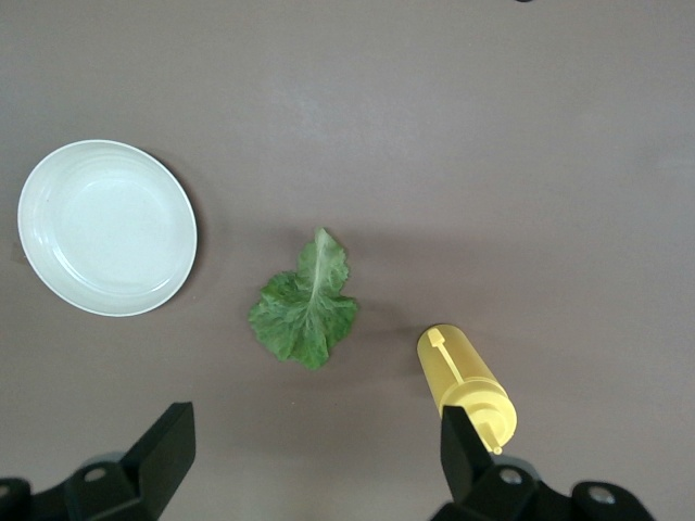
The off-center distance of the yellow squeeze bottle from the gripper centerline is 11.1 centimeters right.
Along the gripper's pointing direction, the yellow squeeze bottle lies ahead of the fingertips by 20.5 centimeters.
